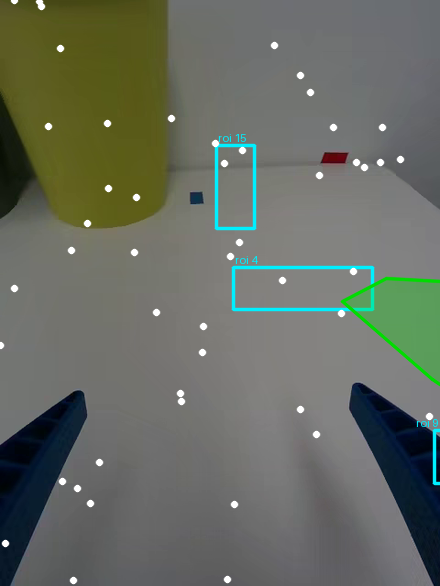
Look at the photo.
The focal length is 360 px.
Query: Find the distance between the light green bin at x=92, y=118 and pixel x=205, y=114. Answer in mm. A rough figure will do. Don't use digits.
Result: Two hundred twenty-five millimetres
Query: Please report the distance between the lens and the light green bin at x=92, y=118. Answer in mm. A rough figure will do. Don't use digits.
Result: Three hundred sixty-one millimetres
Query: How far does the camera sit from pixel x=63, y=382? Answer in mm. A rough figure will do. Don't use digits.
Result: Two hundred sixty-nine millimetres
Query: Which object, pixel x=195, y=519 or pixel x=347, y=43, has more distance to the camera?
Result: Pixel x=347, y=43
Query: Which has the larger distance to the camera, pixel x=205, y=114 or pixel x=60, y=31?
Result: Pixel x=205, y=114
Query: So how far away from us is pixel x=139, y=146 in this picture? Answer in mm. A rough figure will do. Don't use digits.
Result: Four hundred two millimetres
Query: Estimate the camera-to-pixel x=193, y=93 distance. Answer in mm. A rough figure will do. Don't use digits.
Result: Five hundred eleven millimetres
